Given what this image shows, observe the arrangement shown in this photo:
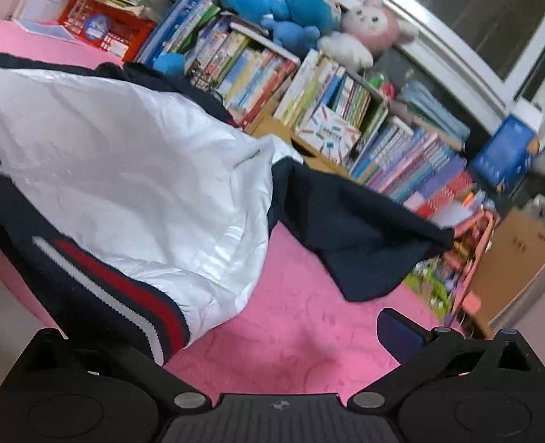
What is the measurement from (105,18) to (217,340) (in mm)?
864

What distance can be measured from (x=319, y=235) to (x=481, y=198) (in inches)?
20.15

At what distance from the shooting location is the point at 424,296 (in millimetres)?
532

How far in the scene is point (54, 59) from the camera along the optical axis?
1.261 ft

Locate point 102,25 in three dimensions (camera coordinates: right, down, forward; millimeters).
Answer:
(-462, -538, 605)

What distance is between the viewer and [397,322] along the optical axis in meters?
0.10

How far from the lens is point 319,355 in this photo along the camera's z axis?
22.4cm

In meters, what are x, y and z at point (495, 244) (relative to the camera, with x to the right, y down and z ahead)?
(0.530, 0.048, 0.584)

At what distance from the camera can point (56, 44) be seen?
18.21 inches

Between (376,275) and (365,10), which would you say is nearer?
(376,275)

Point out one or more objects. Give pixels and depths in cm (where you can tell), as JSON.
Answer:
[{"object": "pink bed cover", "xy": [307, 324], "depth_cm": 25.3}, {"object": "jacket", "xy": [120, 169]}, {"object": "bookshelf", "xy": [315, 92], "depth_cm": 70.1}]

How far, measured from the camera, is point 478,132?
760mm

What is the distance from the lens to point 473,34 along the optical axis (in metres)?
0.71

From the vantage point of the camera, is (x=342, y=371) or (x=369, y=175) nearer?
(x=342, y=371)

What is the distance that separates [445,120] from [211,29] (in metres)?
0.64

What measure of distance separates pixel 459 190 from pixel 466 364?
73.8 centimetres

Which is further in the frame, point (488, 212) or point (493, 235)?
point (493, 235)

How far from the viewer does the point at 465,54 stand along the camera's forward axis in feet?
2.18
